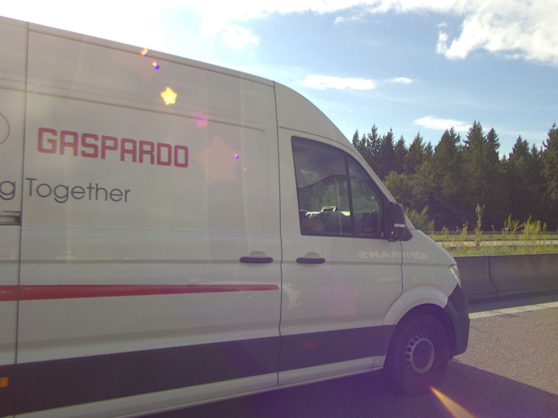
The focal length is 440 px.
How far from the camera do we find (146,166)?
2.70m

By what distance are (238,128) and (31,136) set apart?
1249 millimetres

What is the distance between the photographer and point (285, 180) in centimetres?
323

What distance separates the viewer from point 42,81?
2.49m

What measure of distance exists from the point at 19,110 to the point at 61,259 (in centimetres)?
80

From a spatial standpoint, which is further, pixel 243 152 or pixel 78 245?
pixel 243 152

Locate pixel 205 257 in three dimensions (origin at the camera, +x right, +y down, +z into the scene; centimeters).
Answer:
(-47, 30, 281)

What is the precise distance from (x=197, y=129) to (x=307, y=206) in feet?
3.21

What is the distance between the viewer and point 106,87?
2646mm

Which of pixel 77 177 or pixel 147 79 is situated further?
pixel 147 79

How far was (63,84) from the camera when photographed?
2.54m

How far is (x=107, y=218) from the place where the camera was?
258 cm

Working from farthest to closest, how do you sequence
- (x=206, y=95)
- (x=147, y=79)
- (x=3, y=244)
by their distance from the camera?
1. (x=206, y=95)
2. (x=147, y=79)
3. (x=3, y=244)

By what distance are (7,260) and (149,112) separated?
1.13 metres

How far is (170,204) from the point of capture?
2779mm

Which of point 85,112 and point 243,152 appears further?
point 243,152

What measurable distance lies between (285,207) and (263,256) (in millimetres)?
435

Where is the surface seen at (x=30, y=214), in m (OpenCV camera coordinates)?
(-1.33, 0.03, 2.38)

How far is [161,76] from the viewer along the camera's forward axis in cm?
284

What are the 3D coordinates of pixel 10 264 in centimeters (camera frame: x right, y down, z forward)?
(-139, 27, 229)

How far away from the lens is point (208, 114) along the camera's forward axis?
296 centimetres

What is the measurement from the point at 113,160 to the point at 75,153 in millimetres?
203

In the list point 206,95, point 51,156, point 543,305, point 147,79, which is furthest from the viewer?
point 543,305
